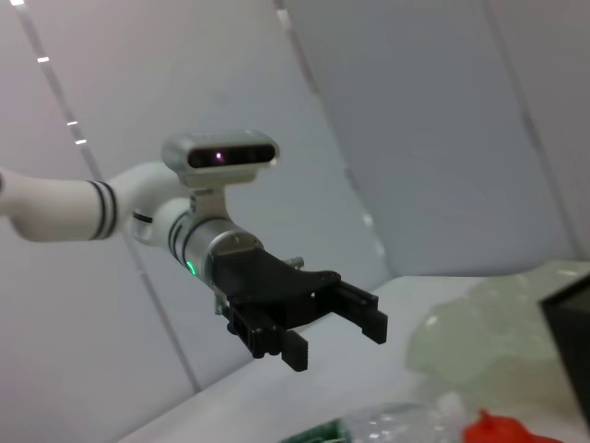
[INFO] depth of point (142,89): 899 millimeters
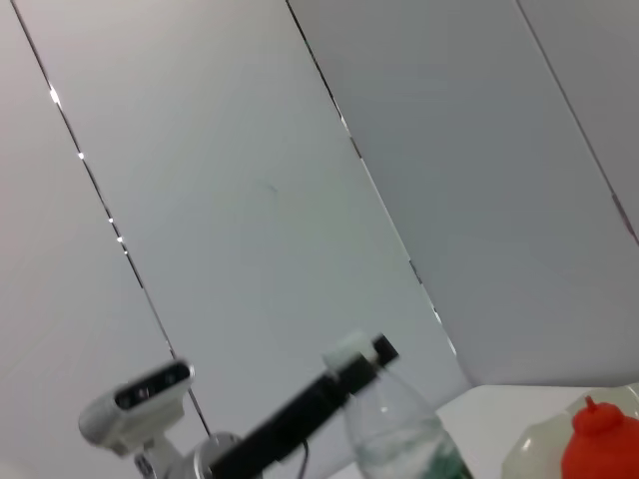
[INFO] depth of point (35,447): 781 millimeters
